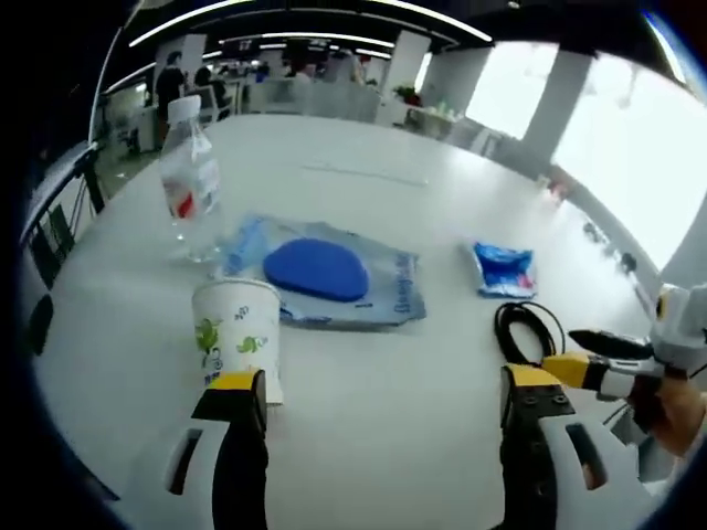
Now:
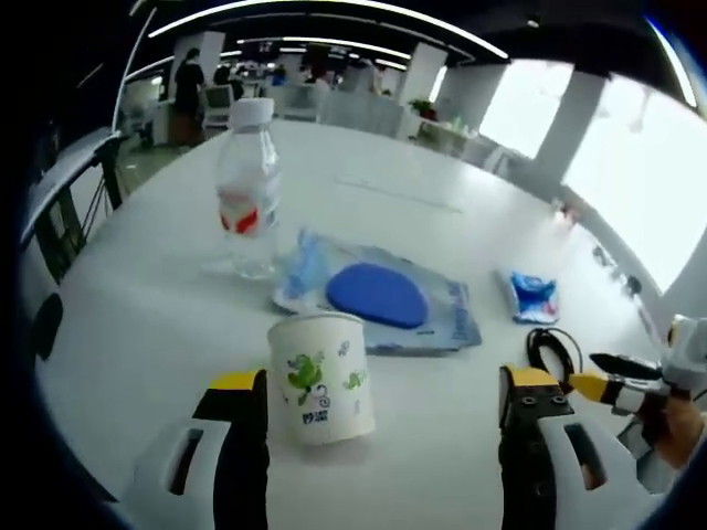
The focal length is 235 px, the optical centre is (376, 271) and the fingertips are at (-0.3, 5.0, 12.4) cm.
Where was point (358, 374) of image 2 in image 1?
[255, 338]
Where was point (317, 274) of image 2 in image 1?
[256, 251]
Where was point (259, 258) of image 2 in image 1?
[207, 242]
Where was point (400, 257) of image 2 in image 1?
[345, 231]
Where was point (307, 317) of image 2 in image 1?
[214, 283]
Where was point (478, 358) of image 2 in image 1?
[425, 332]
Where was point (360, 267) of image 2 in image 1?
[300, 242]
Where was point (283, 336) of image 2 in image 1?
[197, 304]
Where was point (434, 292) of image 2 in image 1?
[377, 263]
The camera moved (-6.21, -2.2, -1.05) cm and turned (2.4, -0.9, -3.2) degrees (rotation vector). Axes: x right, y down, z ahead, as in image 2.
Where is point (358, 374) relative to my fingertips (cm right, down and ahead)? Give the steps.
In image 1: (255, 338)
Lens distortion: too large to triangulate
Depth by eye: about 13.8 cm
Right of the camera: about -1.1 cm
Down from the camera: about 6.5 cm
From the fingertips = (right, down, depth) - fingertips = (-1.1, 6.5, 13.8) - (-0.3, 5.0, 12.4) = (-0.8, 1.5, 1.4) cm
Would the fingertips close on that exact spot? maybe
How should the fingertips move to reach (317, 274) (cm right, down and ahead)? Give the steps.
In image 1: (256, 251)
Lens distortion: too large to triangulate
Depth by eye: about 24.7 cm
Right of the camera = (x - centre x) * depth / focal length = (317 - 376) * 24.7 / 235 = -6.2 cm
Down from the camera = (y - centre y) * depth / focal length = (274 - 271) * 24.7 / 235 = 0.3 cm
From the fingertips = (right, down, depth) - fingertips = (-6.2, 0.3, 24.7) - (-0.3, 5.0, 12.4) = (-5.9, -4.7, 12.3) cm
Would the fingertips close on that exact spot? no
